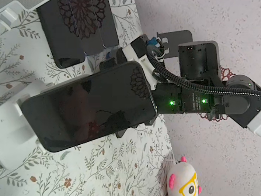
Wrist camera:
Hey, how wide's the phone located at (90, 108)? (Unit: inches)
2.9 in

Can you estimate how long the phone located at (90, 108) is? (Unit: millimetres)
145 mm

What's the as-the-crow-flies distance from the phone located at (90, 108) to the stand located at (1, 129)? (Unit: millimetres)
104 mm

